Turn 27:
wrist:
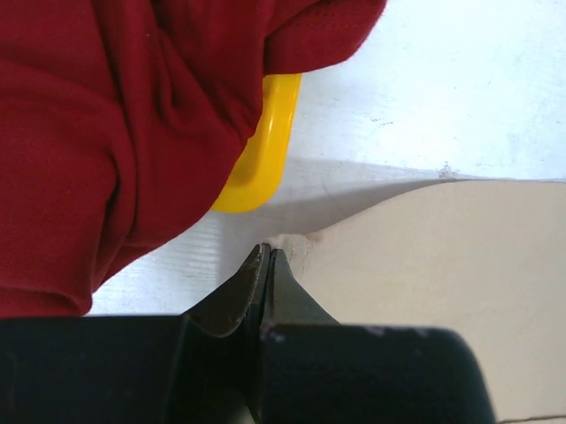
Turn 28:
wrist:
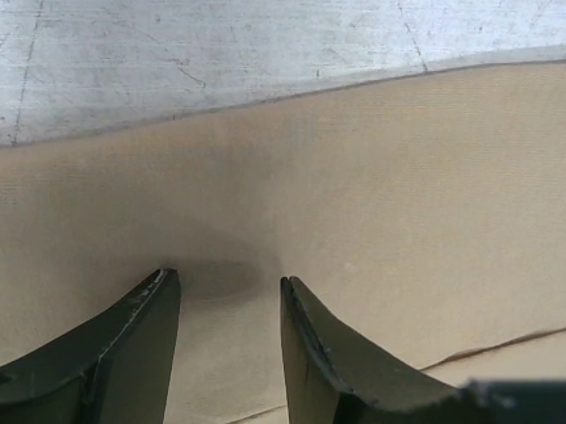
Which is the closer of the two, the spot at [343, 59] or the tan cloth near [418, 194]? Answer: the spot at [343, 59]
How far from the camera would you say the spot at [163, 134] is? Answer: approximately 5.2 inches
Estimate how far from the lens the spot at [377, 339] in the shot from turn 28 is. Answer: approximately 7.5 inches
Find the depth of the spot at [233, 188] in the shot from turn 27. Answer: approximately 5.5 inches
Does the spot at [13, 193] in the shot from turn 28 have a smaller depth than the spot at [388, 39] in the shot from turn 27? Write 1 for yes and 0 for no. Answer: 1
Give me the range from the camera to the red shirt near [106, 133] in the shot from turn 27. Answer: approximately 4.3 inches
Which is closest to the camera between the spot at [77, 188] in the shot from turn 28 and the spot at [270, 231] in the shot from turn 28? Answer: the spot at [77, 188] in the shot from turn 28
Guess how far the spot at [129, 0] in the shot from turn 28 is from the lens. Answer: approximately 4.6 inches
